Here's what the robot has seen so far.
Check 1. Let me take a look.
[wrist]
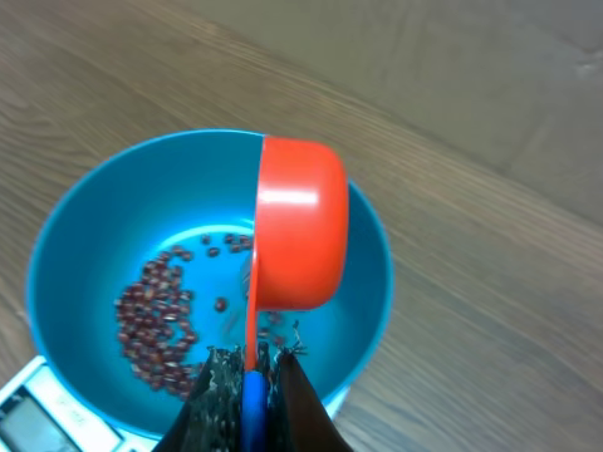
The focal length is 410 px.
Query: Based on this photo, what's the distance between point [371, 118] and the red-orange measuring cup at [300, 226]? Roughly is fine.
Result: roughly 0.34 meters
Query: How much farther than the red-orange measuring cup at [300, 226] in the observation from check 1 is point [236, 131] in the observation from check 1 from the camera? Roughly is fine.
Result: roughly 0.12 meters
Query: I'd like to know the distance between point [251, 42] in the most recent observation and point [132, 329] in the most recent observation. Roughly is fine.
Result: roughly 0.40 meters
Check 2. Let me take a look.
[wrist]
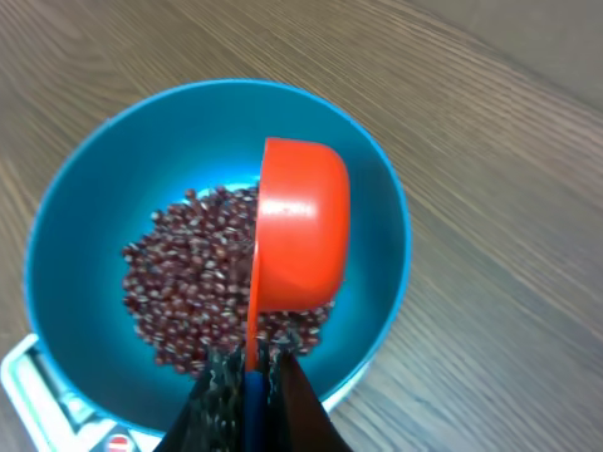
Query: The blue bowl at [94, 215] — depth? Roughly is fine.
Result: roughly 0.20 meters
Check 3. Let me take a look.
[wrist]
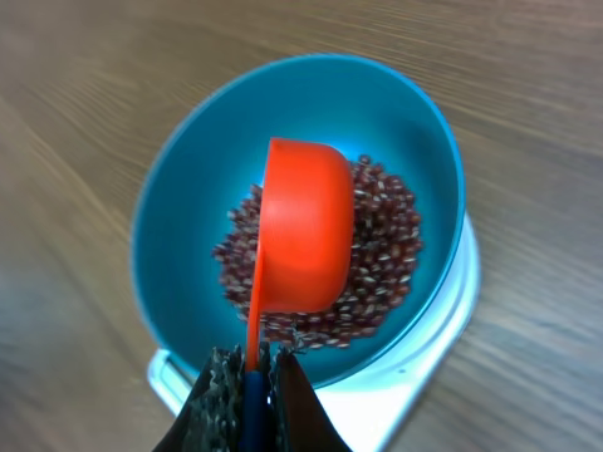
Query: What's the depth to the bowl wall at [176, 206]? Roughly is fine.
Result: roughly 0.23 meters
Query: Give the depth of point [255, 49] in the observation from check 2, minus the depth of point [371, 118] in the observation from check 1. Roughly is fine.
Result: -0.07 meters
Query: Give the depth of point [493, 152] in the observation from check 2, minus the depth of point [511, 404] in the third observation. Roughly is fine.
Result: 0.10 meters
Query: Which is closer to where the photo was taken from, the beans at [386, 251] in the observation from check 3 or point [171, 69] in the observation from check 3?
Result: the beans at [386, 251] in the observation from check 3
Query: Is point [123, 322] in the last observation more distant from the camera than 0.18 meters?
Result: yes
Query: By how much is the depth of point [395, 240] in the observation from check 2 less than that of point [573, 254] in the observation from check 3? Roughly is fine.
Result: 0.05 meters
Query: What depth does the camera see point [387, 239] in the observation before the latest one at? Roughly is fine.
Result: roughly 0.19 meters
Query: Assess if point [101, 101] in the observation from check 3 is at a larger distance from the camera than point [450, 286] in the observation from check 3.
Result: yes
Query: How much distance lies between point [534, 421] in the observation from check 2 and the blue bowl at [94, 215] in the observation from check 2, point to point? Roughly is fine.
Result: roughly 0.26 meters
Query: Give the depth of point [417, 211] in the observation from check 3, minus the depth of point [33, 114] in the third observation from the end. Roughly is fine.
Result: -0.16 meters
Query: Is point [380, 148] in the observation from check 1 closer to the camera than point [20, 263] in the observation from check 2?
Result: no
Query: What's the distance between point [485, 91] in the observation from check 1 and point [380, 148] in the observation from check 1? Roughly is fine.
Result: roughly 0.10 meters
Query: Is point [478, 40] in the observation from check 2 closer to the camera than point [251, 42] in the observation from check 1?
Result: yes
